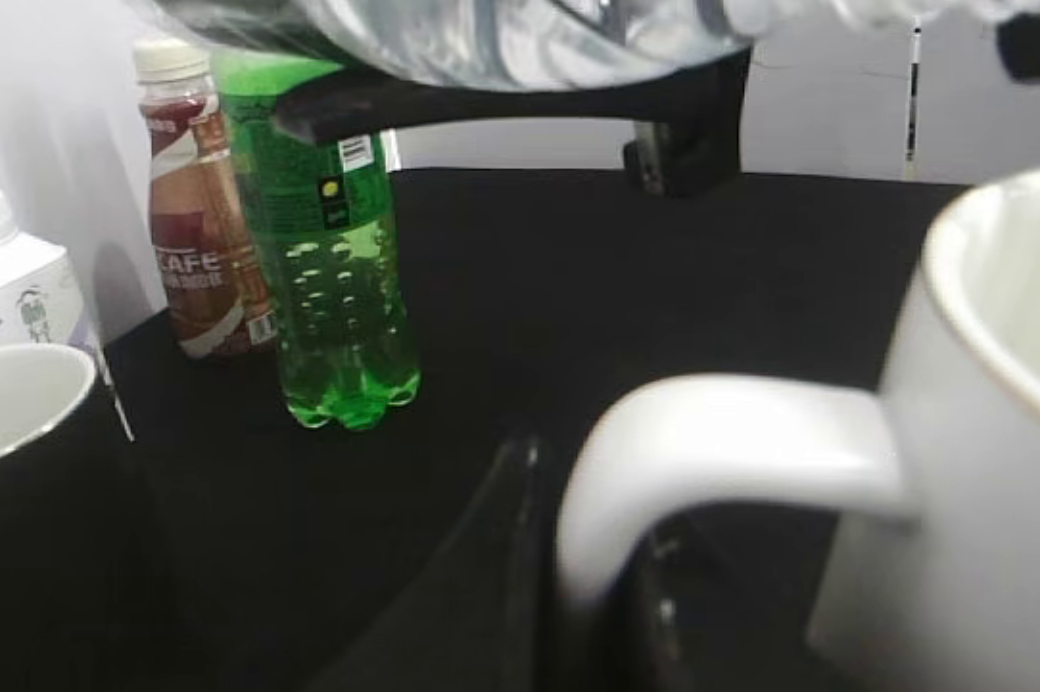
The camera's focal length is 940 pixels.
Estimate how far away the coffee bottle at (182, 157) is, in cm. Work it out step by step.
Actual size ≈ 15.3 cm
Edge pixels: (154, 38), (229, 353)
Size in pixels = √((229 − 154)² + (353 − 38)²) = 324 px
Distance = focal length × actual size / size in pixels = 940 × 15.3 / 324 = 44.4 cm
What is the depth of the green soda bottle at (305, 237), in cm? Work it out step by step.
Actual size ≈ 5.7 cm
Edge pixels: (256, 248), (393, 219)
Size in pixels = √((393 − 256)² + (248 − 219)²) = 140 px
Distance = focal length × actual size / size in pixels = 940 × 5.7 / 140 = 38.3 cm
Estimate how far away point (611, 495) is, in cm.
8.5
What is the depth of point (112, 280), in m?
0.517
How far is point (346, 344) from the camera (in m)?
0.401
